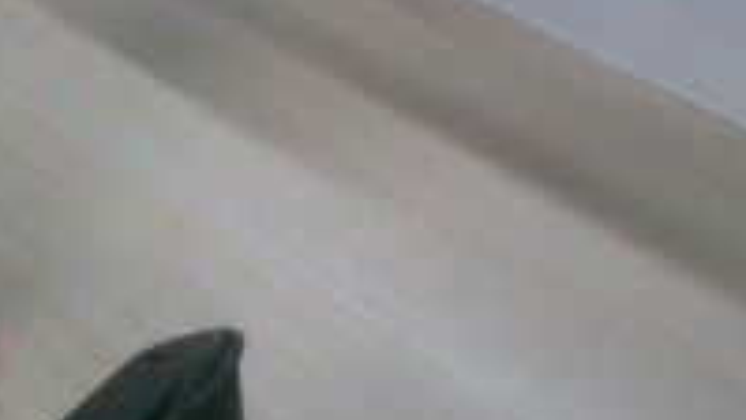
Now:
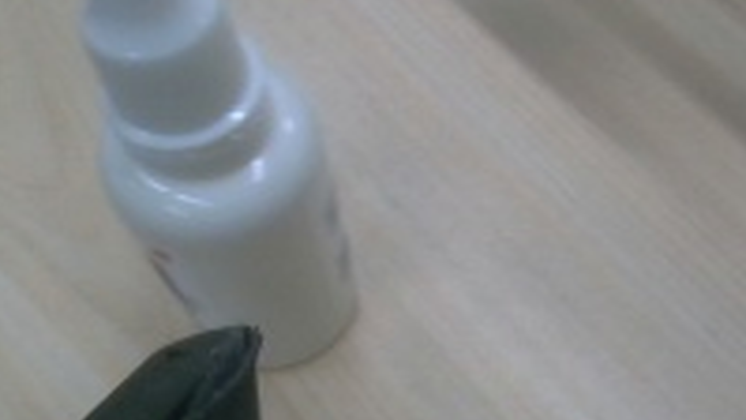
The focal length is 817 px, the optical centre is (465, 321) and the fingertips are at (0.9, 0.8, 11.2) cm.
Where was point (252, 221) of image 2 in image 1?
out of view
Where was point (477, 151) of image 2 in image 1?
[116, 174]
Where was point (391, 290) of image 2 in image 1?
[29, 331]
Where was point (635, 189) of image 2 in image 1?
[281, 178]
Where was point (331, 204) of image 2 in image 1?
out of view
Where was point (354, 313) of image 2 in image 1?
out of view
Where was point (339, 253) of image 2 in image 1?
out of view
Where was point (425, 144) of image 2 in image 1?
[61, 176]
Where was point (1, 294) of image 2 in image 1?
out of view
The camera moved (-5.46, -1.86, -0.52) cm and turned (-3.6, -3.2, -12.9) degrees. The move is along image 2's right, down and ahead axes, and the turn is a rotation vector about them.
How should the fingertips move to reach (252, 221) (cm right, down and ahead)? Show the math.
Match in image 1: out of view, so can't triangulate
Depth ~ 10.7 cm
Right of the camera = (x - centre x) * depth / focal length = (252 - 465) * 10.7 / 817 = -2.8 cm
Down from the camera = (y - centre y) * depth / focal length = (221 - 321) * 10.7 / 817 = -1.3 cm
From the fingertips = (right, down, depth) - fingertips = (-2.8, -1.3, 10.7) - (0.9, 0.8, 11.2) = (-3.7, -2.1, -0.5) cm
Between the fingers? no
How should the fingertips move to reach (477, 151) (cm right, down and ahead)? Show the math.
Match in image 1: (116, 174)
Lens distortion: small
Without the rotation = (116, 174) rotated by (3.6, 3.2, 12.9) degrees = (210, 55)
Shift in x = 210 - 477 = -267 px
Pixels from centre = 210 - 465 = -255 px
Depth = (focal length * move right - pixels from centre * move ahead) / shift = (817 * (-5.46) - (-255) * (-0.52)) / (-267) = (-4460.82 - 132.6) / (-267) = -4593.42 / (-267) = 17.2 cm
Right of the camera = (x - centre x) * depth / focal length = (477 - 465) * 17.2 / 817 = 0.3 cm
Down from the camera = (y - centre y) * depth / focal length = (151 - 321) * 17.2 / 817 = -3.6 cm
From the fingertips = (right, down, depth) - fingertips = (0.3, -3.6, 17.2) - (0.9, 0.8, 11.2) = (-0.6, -4.4, 6.0) cm
Between the fingers? no
